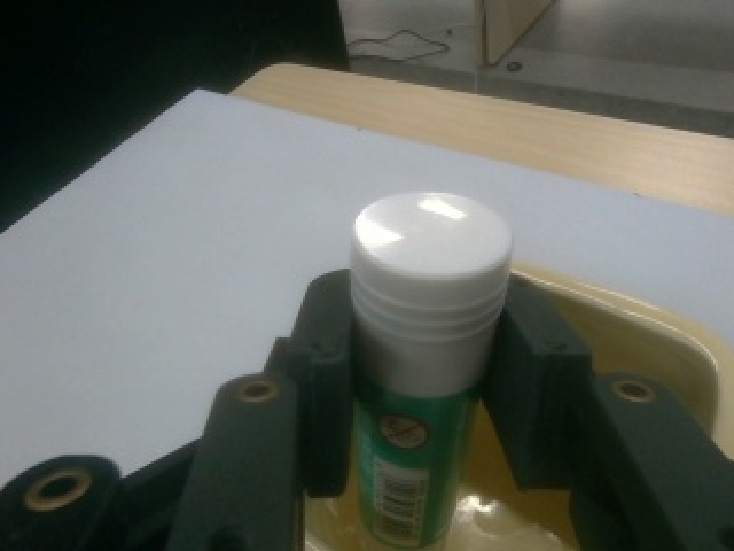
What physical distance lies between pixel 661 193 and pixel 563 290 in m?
0.233

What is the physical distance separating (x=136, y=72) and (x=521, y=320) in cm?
113.3

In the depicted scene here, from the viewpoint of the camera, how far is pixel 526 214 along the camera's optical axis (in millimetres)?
289

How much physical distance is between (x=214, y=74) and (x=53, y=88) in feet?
1.106

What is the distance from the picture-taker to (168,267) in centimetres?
31.8

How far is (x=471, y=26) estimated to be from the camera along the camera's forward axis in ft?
6.235

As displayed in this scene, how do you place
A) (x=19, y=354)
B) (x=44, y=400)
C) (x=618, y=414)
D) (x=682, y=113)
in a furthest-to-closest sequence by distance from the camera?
(x=682, y=113), (x=19, y=354), (x=44, y=400), (x=618, y=414)

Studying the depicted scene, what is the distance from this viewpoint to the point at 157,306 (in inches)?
11.73

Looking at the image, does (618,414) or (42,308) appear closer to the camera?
(618,414)

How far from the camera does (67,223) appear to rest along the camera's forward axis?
1.213 feet

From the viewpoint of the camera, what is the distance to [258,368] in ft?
0.837

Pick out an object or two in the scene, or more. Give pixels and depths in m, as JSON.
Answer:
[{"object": "white cap", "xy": [432, 260], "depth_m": 0.077}, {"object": "cream-coloured cup", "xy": [680, 334], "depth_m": 0.103}, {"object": "green bottle", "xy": [420, 458], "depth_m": 0.093}]

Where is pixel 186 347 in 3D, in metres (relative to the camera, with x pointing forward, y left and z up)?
(0.273, 0.098, -0.039)

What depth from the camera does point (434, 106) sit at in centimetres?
41.0

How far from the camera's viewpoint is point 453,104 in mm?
408

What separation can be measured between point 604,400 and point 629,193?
0.840ft

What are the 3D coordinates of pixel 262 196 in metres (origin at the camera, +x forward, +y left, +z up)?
(0.348, 0.072, 0.055)

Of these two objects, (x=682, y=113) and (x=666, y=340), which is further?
(x=682, y=113)
